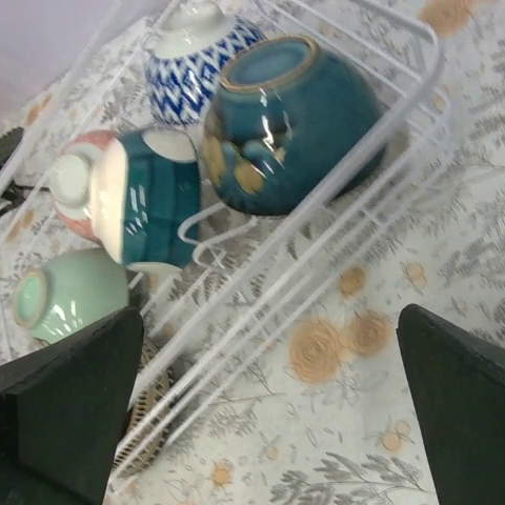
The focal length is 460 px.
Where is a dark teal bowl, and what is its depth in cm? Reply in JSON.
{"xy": [295, 110], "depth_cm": 24.6}
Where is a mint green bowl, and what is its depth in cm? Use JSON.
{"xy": [72, 291], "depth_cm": 39.1}
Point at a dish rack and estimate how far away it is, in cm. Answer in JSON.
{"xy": [341, 226], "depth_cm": 33.7}
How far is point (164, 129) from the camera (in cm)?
33.3
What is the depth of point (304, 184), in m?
0.258
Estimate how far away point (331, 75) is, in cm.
25.3
